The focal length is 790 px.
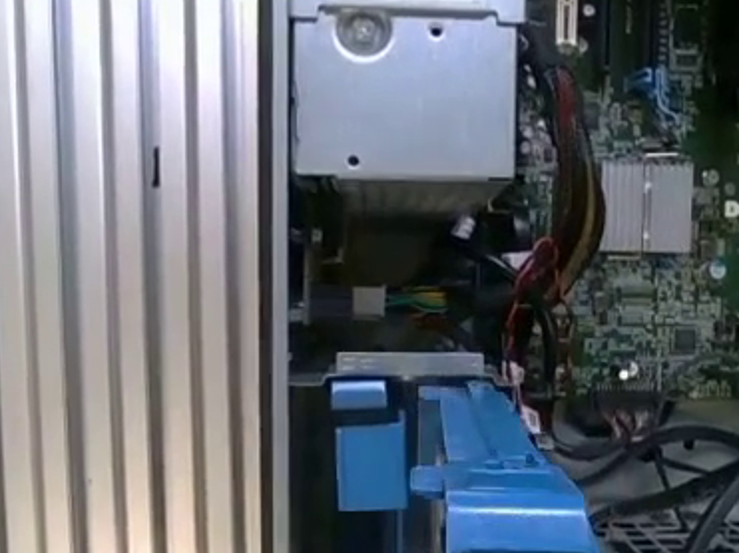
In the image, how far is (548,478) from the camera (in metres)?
0.112

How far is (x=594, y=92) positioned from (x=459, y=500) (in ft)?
1.004

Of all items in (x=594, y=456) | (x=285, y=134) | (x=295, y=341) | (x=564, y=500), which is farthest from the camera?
(x=594, y=456)

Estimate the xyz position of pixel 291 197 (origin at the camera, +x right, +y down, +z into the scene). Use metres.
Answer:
(-0.024, -0.024, 0.249)

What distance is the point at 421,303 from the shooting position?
309mm

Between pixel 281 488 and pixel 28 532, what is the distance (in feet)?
0.751

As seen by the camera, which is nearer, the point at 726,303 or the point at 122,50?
the point at 726,303

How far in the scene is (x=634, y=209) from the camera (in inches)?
14.41

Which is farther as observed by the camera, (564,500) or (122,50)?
(122,50)

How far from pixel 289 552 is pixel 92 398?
7.94 inches

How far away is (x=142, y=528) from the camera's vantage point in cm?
38.9

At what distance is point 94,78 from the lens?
1.298 feet

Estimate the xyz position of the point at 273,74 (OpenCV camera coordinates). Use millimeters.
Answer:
(-25, -54, 222)

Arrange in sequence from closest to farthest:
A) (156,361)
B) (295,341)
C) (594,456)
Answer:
(295,341) → (594,456) → (156,361)

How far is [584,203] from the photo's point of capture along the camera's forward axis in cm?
30.5

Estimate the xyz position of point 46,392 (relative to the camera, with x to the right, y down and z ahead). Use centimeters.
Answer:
(-15.7, 5.7, 39.0)

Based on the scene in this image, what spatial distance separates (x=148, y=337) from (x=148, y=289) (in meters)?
0.023

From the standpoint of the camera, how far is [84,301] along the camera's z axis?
0.392 meters

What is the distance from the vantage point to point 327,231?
264mm

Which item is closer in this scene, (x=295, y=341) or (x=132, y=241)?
(x=295, y=341)

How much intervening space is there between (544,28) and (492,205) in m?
0.084

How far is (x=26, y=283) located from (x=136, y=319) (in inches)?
2.12

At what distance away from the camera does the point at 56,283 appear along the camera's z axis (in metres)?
0.392
